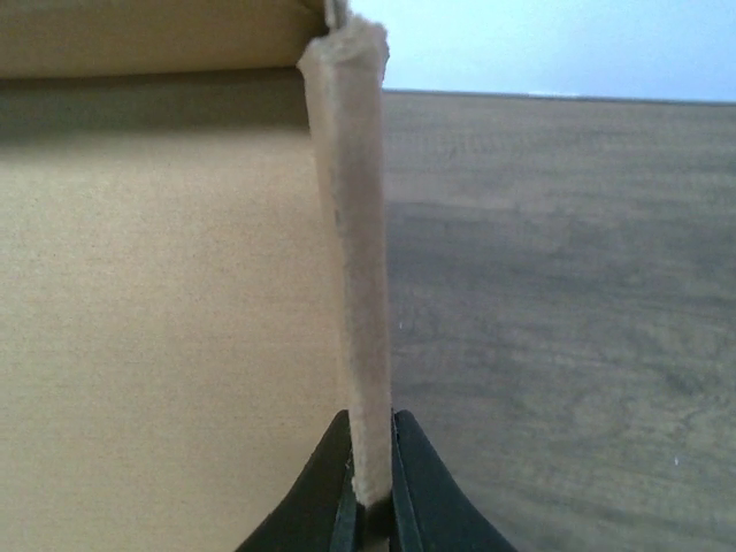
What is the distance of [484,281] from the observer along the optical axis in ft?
1.00

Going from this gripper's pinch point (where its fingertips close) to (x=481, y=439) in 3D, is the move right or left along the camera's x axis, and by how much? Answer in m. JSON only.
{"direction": "right", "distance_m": 0.060}

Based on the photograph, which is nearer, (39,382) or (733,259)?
(39,382)

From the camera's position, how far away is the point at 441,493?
61 mm

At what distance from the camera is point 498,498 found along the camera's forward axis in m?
0.22

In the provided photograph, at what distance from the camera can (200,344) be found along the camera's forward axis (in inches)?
5.22

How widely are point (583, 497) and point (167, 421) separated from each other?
0.20 meters

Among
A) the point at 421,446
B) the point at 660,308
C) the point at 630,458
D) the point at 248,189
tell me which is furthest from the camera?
the point at 660,308

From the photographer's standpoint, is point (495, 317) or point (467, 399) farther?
point (495, 317)

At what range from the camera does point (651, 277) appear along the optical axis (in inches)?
11.66

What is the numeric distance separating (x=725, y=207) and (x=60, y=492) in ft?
1.41

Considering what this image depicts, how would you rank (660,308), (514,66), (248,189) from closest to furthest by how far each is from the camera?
(248,189), (660,308), (514,66)

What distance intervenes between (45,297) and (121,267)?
2.6 centimetres

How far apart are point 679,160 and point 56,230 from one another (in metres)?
0.43

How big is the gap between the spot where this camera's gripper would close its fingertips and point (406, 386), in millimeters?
168

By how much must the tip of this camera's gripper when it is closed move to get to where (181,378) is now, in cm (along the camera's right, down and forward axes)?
(-5.7, -0.3, 3.9)

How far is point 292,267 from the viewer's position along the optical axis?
12.7 centimetres

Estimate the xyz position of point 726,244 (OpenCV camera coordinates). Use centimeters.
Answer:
(25.2, -2.2, 31.0)

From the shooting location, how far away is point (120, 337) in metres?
0.13

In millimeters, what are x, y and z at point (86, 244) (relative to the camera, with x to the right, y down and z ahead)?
(-83, -9, 132)

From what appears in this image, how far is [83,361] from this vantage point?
136 mm

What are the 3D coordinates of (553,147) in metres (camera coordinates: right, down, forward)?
(0.165, -0.112, 0.391)

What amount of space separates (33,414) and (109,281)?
51 millimetres

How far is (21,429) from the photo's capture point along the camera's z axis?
0.14m

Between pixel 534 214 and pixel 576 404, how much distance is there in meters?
0.15

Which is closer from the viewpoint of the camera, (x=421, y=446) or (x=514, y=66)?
(x=421, y=446)

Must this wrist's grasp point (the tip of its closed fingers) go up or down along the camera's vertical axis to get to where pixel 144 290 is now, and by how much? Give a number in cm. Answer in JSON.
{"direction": "up", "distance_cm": 3.0}
